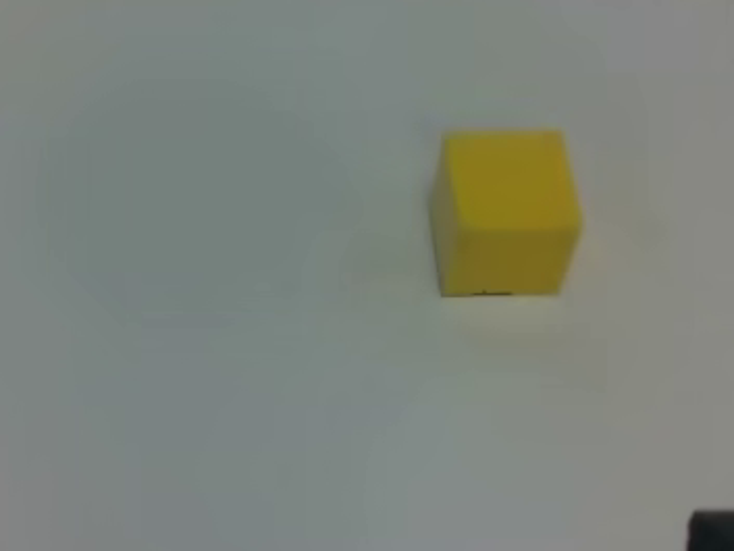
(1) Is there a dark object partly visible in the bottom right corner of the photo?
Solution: Yes, part of a dark object shows in the bottom right corner.
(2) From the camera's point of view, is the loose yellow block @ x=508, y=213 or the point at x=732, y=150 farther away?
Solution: point at x=732, y=150
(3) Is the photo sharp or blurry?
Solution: The photo is somewhat blurry, with soft edges and little fine detail.
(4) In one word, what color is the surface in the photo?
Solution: Gray
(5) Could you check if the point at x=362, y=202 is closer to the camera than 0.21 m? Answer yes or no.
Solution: no
